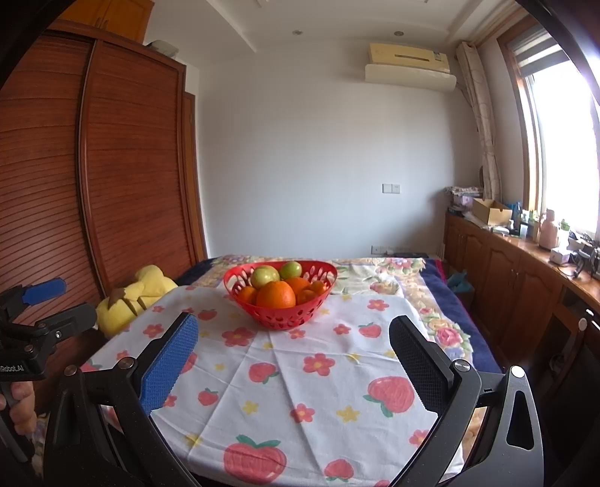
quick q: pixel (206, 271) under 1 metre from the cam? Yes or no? no
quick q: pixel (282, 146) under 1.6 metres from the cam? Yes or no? no
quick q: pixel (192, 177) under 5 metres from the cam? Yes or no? yes
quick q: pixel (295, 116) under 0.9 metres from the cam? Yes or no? no
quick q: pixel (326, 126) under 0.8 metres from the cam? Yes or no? no
